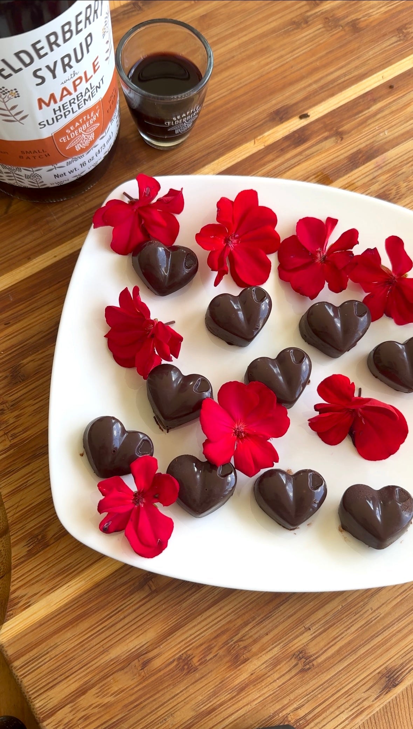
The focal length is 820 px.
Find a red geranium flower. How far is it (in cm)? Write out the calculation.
Location: (139, 507)
Edge pixels: (138, 458), (141, 556)
Apparent size = sqrt((141 - 138)**2 + (556 - 458)**2) = 98 px
Real size ~ 3.9 cm
Distance = focal length * real size / apparent size = 820 * 3.9 / 98 = 32.6 cm
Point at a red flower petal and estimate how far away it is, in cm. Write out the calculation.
Location: (379, 431)
Edge pixels: (368, 460), (387, 405)
Apparent size = sqrt((387 - 368)**2 + (460 - 405)**2) = 58 px
Real size ~ 2.4 cm
Distance = focal length * real size / apparent size = 820 * 2.4 / 58 = 33.9 cm
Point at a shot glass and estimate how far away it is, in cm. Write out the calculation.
Location: (164, 78)
Edge pixels: (162, 18), (166, 148)
Apparent size = sqrt((166 - 162)**2 + (148 - 18)**2) = 130 px
Real size ~ 5.9 cm
Distance = focal length * real size / apparent size = 820 * 5.9 / 130 = 37.2 cm
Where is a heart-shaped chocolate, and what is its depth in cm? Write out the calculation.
Location: (335, 326)
Edge pixels: (300, 333), (371, 318)
Apparent size = sqrt((371 - 300)**2 + (333 - 318)**2) = 73 px
Real size ~ 3.1 cm
Distance = focal length * real size / apparent size = 820 * 3.1 / 73 = 34.8 cm
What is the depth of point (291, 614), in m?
0.348
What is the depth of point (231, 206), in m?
0.355
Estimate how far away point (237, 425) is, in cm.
33.6
